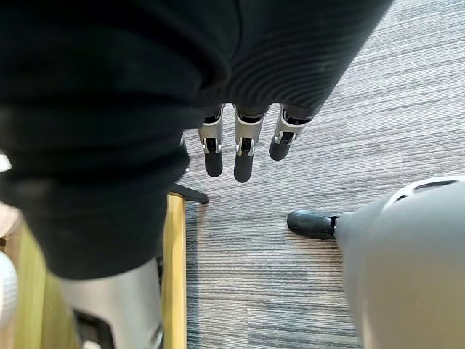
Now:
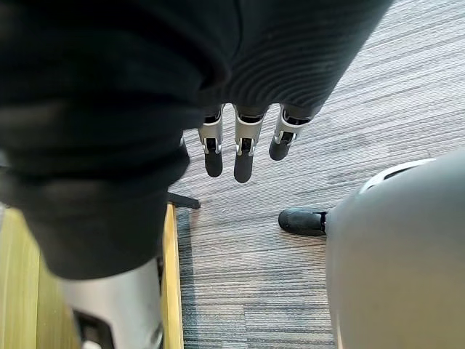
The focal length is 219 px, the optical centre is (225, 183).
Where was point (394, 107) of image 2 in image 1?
[411, 118]
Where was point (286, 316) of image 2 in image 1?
[288, 315]
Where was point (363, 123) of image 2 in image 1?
[379, 132]
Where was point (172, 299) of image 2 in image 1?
[177, 292]
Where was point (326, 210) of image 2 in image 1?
[336, 215]
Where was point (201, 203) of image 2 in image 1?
[210, 198]
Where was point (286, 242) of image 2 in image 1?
[293, 243]
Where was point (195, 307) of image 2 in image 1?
[197, 301]
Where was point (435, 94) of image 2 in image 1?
[452, 110]
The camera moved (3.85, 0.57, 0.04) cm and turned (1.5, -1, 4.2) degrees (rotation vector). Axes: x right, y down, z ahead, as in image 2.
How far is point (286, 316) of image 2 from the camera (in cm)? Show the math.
Match in image 1: (288, 315)
Lens distortion: small
Without the rotation = (288, 315) rotated by (-1.5, 1, -4.2) degrees = (303, 318)
Shift in x = 303 - 286 = 17 px
Pixels from centre = 303 - 225 = 78 px
Depth = (focal length · move right - pixels from centre · move ahead) / shift = (219 · 3.85 - 78 · 0.04) / 17 = (843.15 - 3.12) / 17 = 840.03 / 17 = 49.4 cm
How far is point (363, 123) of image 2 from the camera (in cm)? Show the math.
Match in image 1: (379, 132)
Lens distortion: small
Without the rotation = (379, 132) rotated by (-1.5, 1, -4.2) degrees = (380, 126)
Shift in x = 380 - 363 = 17 px
Pixels from centre = 380 - 225 = 155 px
Depth = (focal length · move right - pixels from centre · move ahead) / shift = (219 · 3.85 - 155 · 0.04) / 17 = (843.15 - 6.2) / 17 = 836.95 / 17 = 49.2 cm
